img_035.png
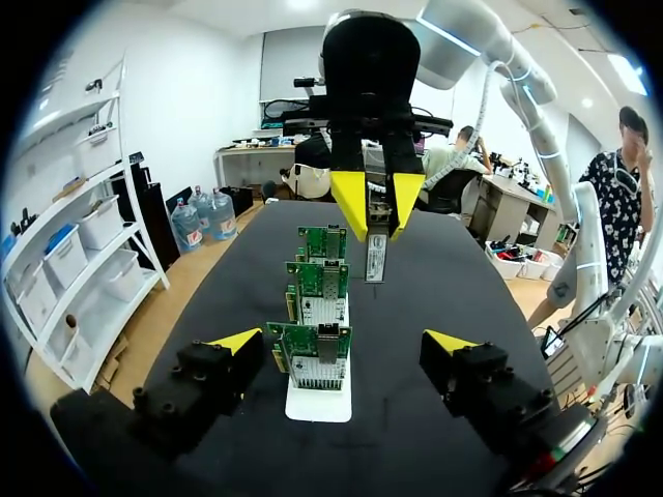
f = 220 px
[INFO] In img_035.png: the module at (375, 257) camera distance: 0.14m
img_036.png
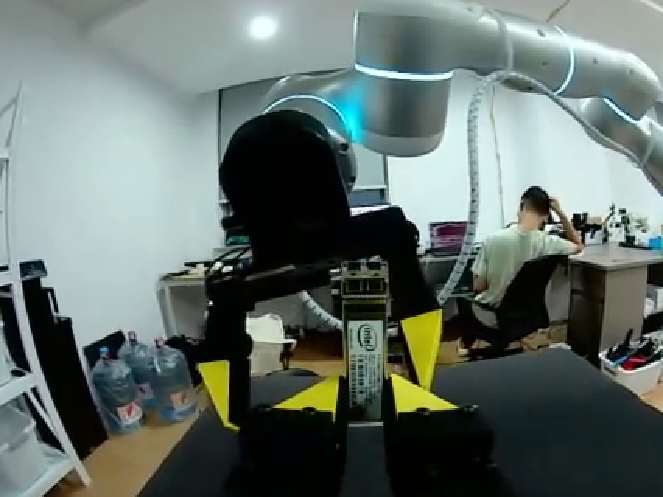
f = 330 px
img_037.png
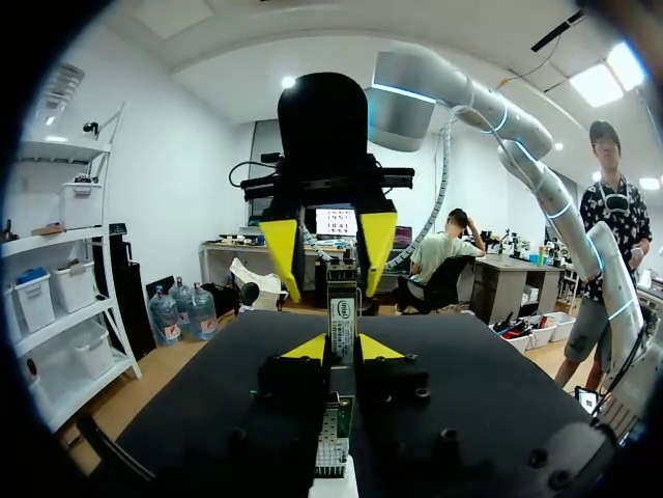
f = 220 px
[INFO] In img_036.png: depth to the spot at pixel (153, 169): 2.51m
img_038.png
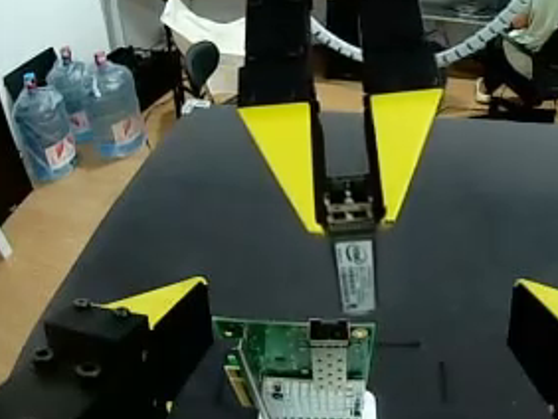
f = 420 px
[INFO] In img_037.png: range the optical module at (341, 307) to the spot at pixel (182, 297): 2.04m
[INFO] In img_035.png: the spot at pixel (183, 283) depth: 1.34m
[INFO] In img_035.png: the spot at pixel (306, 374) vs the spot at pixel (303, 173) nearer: the spot at pixel (306, 374)
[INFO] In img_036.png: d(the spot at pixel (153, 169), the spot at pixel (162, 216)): 0.42m
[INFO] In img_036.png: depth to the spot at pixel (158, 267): 2.55m
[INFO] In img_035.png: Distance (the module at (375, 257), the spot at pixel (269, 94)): 3.43m
